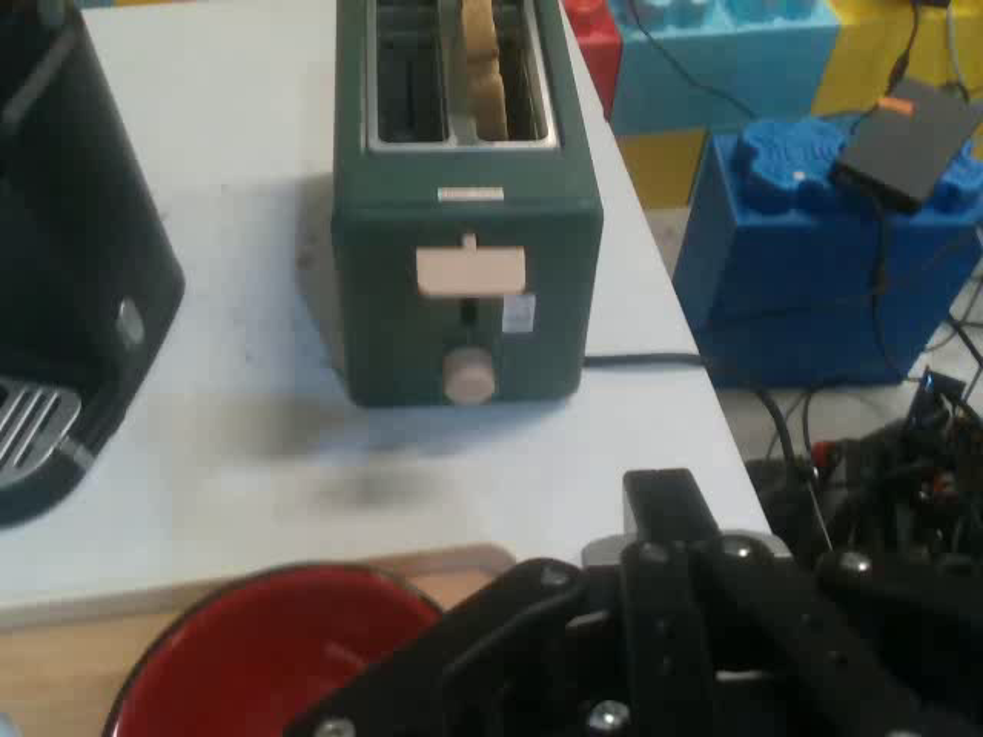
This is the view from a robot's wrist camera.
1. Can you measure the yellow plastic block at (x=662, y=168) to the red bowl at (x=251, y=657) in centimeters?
roughly 113.3 centimetres
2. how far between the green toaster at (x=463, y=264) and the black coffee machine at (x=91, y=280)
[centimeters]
roughly 20.1 centimetres
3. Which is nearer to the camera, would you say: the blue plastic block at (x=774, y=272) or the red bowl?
the red bowl
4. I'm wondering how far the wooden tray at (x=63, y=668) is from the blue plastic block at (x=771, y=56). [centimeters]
roughly 115.7 centimetres
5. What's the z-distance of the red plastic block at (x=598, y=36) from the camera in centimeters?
roughly 120.5 centimetres
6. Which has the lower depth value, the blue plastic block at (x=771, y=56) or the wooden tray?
the wooden tray
